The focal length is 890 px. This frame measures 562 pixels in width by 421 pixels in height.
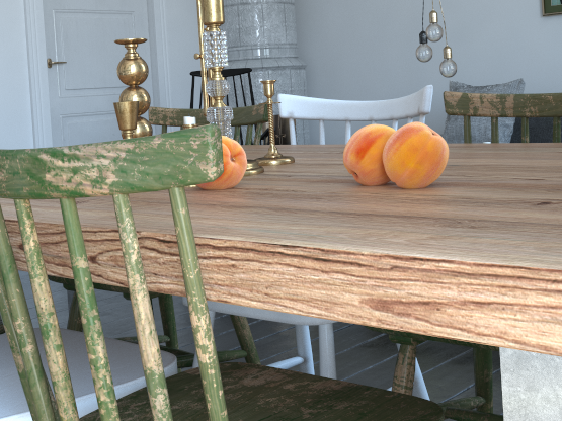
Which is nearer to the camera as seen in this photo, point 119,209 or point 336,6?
point 119,209

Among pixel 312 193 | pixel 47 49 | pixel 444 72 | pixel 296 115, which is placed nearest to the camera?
pixel 312 193

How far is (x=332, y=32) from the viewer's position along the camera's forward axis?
6.77 m

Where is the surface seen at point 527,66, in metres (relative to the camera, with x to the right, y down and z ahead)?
(1.61, -0.94, 5.69)

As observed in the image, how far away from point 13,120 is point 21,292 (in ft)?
16.6

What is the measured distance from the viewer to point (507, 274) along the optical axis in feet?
2.11

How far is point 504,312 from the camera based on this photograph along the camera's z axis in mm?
650

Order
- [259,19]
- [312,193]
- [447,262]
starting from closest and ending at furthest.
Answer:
[447,262] → [312,193] → [259,19]

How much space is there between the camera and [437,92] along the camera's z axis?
6195 millimetres

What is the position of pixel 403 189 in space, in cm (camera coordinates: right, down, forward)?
(16, -3, 116)

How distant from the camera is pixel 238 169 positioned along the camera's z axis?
4.27 feet

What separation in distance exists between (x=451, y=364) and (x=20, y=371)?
1.86 metres

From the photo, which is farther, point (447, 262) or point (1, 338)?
point (1, 338)

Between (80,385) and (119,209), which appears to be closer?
(119,209)

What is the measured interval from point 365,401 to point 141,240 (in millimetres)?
420

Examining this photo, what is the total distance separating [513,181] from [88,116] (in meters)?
5.40

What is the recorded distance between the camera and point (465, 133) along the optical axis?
185cm

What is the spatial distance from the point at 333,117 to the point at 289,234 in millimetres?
1356

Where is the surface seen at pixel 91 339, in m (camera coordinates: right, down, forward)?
(-0.18, 0.12, 0.90)

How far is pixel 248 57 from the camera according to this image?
21.6ft

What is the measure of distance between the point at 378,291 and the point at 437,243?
2.6 inches

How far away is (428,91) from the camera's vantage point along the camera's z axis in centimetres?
189

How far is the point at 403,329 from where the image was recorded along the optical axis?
28.2 inches
